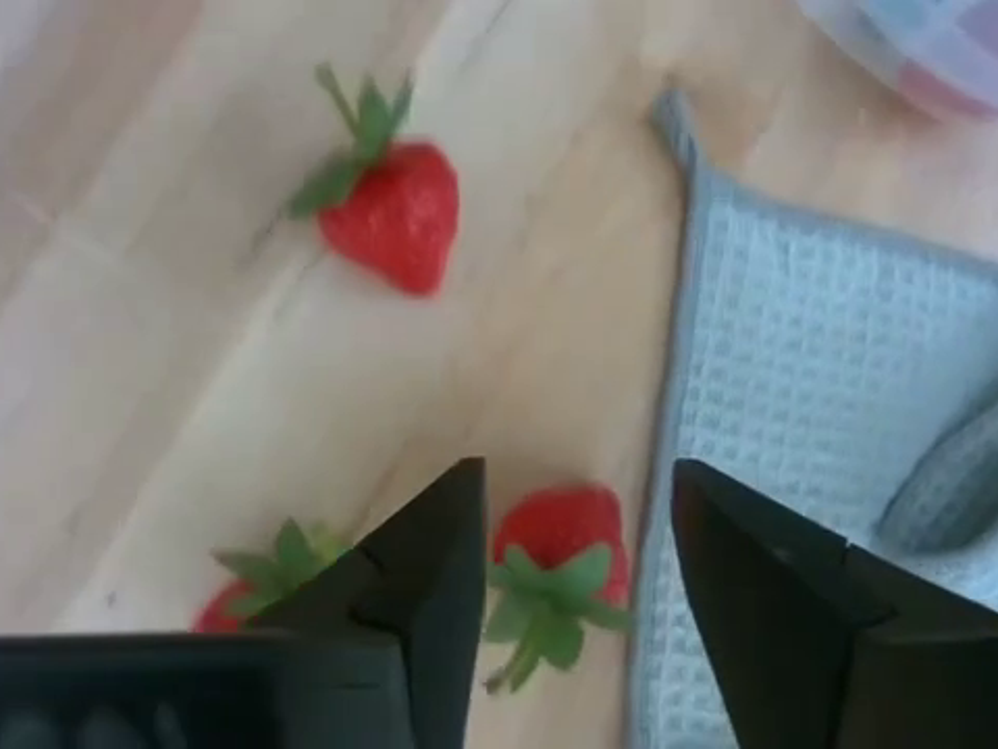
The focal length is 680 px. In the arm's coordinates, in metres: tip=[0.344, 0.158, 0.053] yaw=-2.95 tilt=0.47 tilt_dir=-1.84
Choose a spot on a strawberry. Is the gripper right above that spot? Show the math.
Strawberry: pixel (558, 546)
Spot straight below the gripper: (521, 459)
Offset right in the picture ≈ 0.008 m
Offset up in the picture ≈ -0.021 m
Picture right, in the arm's axes = (cos(yaw), sin(yaw)) = (cos(-2.95), sin(-2.95)) = (-0.982, -0.190)
Picture up, in the arm's axes = (-sin(yaw), cos(yaw)) = (0.190, -0.982)
Move = offset right × picture right + offset up × picture up = 0.008 × (-0.982, -0.190) + (-0.021) × (0.190, -0.982) = (-0.012, 0.019) m
Goal = tip + move = (0.344, 0.158) + (-0.012, 0.019) = (0.332, 0.177) m
Distance to move = √((-0.012)² + 0.019²) = 0.022 m
Lined up (within 0.02 m)? 0.022 ≥ 0.02, so no
